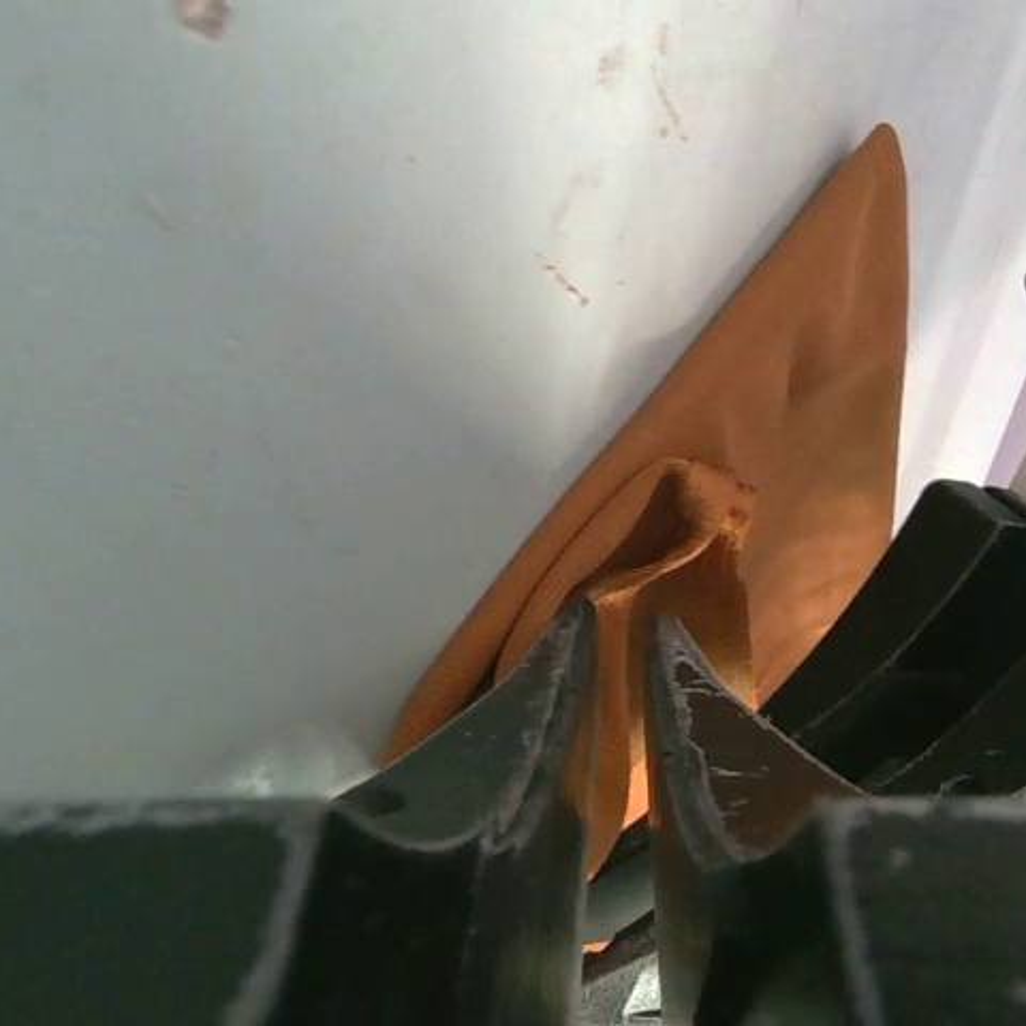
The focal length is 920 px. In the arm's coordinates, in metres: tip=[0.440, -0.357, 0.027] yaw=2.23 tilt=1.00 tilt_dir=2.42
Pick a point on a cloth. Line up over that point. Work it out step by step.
Cloth: pixel (719, 529)
Going straight down, the gripper lands at: (608, 625)
Error right in the picture ≈ 0.029 m
Error up in the picture ≈ 0.002 m
Picture right, in the arm's axes = (cos(yaw), sin(yaw)) = (cos(2.23), sin(2.23)) = (-0.612, 0.790)
Picture up, in the arm's axes = (-sin(yaw), cos(yaw)) = (-0.790, -0.612)
Move = error right * picture right + error up * picture up = 0.029 * (-0.612, 0.790) + 0.002 * (-0.790, -0.612) = (-0.019, 0.022) m
New position = tip + move = (0.440, -0.357) + (-0.019, 0.022) = (0.421, -0.335) m
Distance to move = sqrt((-0.019)^2 + 0.022^2) = 0.029 m
Lined up before the move (within 0.02 m)? 0.029 >= 0.02, so no
